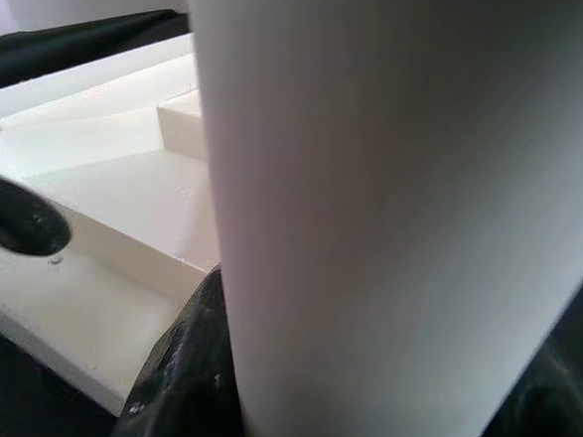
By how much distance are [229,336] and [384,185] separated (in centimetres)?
3.4

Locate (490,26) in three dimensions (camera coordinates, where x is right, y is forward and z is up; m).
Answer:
(0.019, 0.038, 0.018)

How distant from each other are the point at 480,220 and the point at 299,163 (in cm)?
2.3

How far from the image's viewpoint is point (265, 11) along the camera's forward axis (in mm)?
43

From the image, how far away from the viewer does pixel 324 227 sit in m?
0.052

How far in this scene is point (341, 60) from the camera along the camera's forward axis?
0.042 m

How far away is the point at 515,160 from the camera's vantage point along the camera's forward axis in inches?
1.75

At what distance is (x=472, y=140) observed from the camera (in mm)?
43

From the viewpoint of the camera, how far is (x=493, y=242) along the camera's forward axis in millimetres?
50

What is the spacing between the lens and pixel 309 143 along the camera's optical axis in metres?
0.048

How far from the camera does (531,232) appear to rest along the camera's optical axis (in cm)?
5.0

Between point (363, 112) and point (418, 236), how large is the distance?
1.7cm

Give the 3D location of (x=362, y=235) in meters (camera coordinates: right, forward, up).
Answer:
(0.009, 0.051, -0.002)

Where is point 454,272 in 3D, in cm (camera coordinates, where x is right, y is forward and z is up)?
(2.1, 5.2, -0.7)

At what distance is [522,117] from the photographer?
42 millimetres

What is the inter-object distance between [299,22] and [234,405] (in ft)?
0.178

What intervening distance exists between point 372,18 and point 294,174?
20 mm
